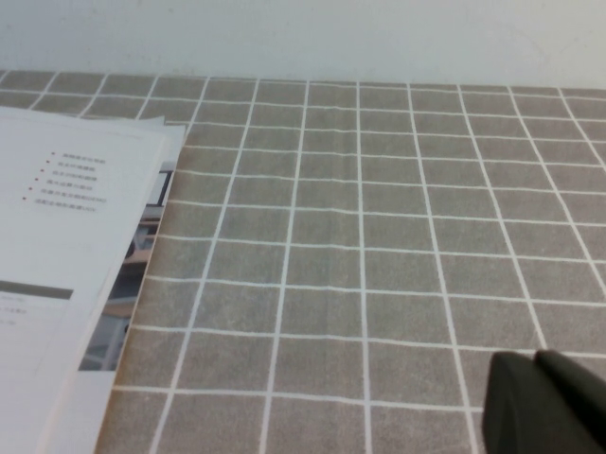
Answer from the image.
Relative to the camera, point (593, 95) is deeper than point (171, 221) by 16.5 centimeters.
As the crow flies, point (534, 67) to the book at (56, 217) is 44.6 centimeters.
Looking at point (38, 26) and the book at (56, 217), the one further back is point (38, 26).
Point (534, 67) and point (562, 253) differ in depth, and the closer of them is point (562, 253).
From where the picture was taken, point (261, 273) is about 35.2 centimeters away.
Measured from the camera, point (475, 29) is 52.9 centimeters away.
